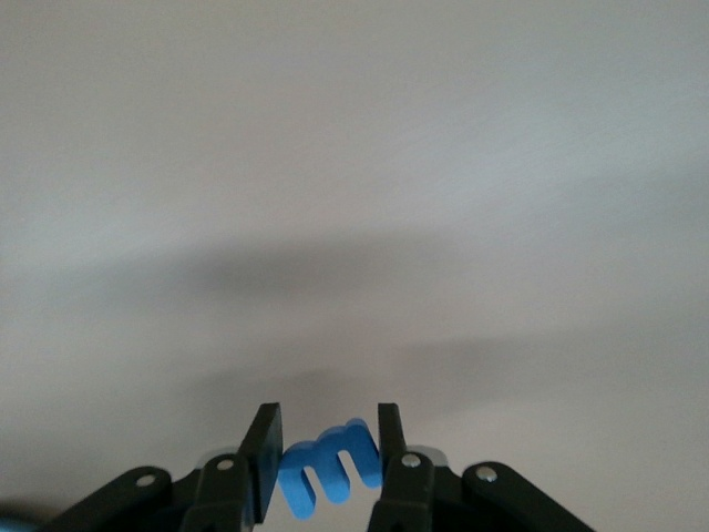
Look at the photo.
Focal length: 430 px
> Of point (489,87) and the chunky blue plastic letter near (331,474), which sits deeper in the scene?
point (489,87)
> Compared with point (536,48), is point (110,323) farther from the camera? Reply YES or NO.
YES
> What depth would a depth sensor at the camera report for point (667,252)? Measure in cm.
21.4 centimeters
